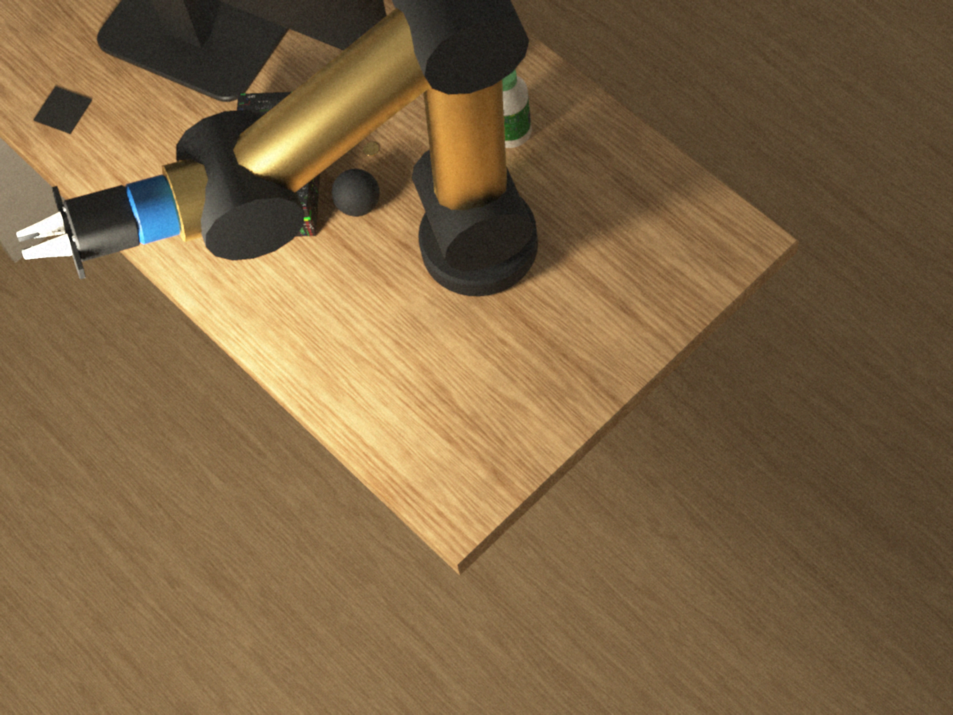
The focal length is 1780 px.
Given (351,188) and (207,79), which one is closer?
(351,188)

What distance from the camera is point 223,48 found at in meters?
2.236

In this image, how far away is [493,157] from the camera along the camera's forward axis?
186.9cm

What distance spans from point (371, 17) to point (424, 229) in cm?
24.9

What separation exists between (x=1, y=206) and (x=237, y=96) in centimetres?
85.6

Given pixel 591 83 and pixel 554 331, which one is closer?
pixel 554 331

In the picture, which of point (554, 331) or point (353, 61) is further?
point (554, 331)

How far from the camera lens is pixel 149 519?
9.200 ft

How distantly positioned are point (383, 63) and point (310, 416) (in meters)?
0.479

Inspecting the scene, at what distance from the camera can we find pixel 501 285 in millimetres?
2043

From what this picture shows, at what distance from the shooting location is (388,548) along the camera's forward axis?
9.013 ft

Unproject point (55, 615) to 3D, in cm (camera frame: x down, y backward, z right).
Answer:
(39.8, -274.7, -64.9)

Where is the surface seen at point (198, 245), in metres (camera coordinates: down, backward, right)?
(-0.133, -2.124, -0.331)

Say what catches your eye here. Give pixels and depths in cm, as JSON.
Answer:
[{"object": "tile", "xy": [63, 110], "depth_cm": 222.5}, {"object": "ball", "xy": [356, 192], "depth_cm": 207.5}]

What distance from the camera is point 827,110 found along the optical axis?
119.21 inches

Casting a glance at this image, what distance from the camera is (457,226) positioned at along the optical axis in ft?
6.363

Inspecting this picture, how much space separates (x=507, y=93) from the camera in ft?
6.764

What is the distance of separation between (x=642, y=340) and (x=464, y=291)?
213 millimetres
